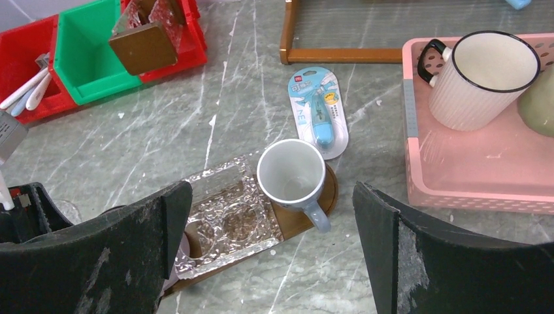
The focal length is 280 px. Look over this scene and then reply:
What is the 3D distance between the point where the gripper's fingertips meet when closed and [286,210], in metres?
0.21

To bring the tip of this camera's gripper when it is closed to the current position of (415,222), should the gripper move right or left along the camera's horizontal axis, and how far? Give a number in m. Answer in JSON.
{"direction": "right", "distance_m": 0.048}

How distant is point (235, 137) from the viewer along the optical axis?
0.44 m

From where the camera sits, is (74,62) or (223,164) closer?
(223,164)

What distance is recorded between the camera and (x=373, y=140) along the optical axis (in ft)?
1.33

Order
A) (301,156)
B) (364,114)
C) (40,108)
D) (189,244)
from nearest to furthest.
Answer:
1. (189,244)
2. (301,156)
3. (364,114)
4. (40,108)

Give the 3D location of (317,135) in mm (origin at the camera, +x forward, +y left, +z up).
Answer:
(400, -50, 29)

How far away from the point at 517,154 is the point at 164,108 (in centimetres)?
53.0

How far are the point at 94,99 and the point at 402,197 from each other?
1.711ft

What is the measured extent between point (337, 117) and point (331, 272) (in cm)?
21.6

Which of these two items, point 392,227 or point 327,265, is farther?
point 327,265

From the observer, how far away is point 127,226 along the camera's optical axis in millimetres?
90

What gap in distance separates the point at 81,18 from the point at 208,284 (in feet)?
1.75

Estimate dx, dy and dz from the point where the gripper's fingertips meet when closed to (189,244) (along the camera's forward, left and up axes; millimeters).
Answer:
(133, 87, -70)

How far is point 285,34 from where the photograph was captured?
1.503 feet

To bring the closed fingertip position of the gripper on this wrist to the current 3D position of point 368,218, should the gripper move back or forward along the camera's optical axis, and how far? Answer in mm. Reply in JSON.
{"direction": "back", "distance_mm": 26}

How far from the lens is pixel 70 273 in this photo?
0.216ft

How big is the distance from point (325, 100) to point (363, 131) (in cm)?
7.8

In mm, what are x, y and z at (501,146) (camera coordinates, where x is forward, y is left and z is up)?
(368, -288, 12)

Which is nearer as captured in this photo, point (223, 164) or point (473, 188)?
point (223, 164)

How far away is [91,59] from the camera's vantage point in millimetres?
552

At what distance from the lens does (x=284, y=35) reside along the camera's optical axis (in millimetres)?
458

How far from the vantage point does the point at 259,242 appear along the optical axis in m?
0.27

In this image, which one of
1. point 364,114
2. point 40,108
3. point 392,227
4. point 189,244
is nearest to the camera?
point 392,227

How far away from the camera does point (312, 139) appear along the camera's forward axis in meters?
0.42

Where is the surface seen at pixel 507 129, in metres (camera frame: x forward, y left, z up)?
(0.376, -0.303, 0.035)

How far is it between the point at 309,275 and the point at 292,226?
63 mm
